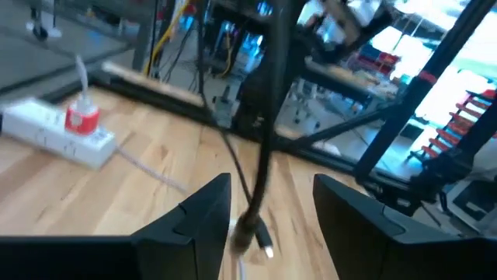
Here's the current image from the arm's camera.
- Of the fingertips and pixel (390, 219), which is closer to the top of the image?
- The fingertips.
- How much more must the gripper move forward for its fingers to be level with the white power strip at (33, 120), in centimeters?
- 23.3 cm.
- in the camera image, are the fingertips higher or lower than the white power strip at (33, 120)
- Lower.
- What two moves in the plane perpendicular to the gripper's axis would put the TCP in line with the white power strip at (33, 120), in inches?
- 12.1 in to the left, 1.3 in down.
